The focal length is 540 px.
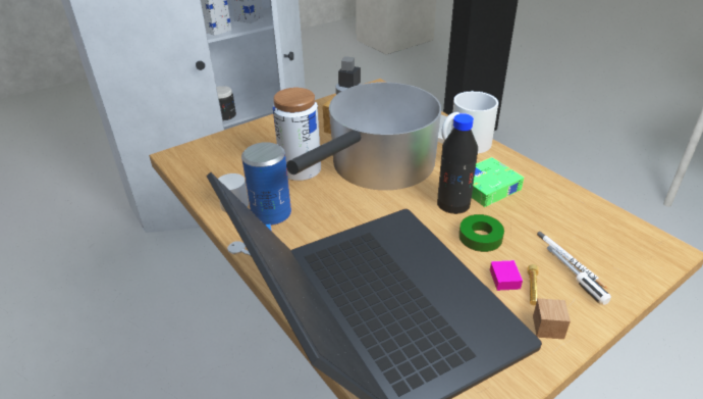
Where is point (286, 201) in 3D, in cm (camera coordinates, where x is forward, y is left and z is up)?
(86.3, 10.4, -0.3)

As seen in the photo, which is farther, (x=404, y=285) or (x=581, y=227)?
(x=581, y=227)

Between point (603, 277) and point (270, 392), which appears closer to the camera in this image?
point (603, 277)

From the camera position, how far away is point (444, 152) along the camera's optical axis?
83.5cm

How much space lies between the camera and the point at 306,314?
0.54 m

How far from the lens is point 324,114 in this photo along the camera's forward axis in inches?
42.68

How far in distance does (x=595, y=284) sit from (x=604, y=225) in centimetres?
16.6

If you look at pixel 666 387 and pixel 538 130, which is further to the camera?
pixel 538 130

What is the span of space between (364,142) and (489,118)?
26.5cm

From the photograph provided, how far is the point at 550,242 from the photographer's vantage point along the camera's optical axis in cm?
81.6

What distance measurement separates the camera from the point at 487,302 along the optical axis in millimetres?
717

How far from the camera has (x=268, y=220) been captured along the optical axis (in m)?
0.86

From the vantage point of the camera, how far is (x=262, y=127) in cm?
113.2

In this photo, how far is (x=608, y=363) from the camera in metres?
1.45

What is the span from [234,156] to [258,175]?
9.91 inches

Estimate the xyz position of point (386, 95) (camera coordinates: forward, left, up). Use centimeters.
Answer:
(104.4, -6.9, 20.4)

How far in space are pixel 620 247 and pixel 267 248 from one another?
547 mm
